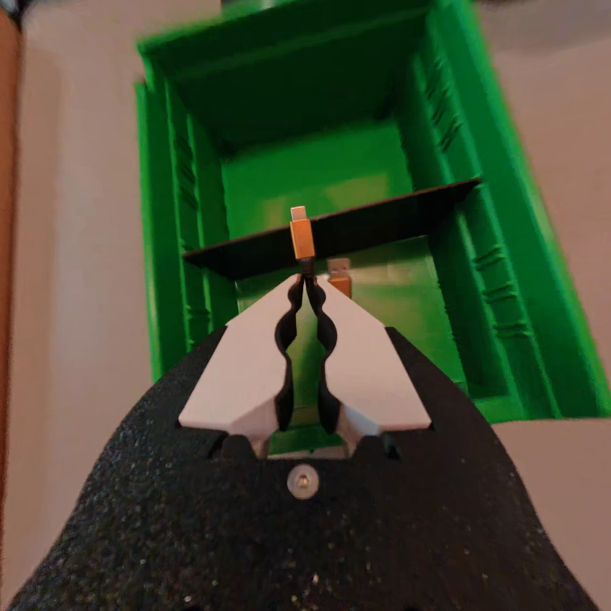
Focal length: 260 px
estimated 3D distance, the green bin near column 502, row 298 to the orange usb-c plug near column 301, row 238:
129 millimetres
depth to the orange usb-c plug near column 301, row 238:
132 millimetres
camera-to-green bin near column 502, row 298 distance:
157 millimetres
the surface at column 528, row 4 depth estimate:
259 millimetres
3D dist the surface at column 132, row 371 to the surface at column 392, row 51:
361 millimetres
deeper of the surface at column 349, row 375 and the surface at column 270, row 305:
the surface at column 270, row 305
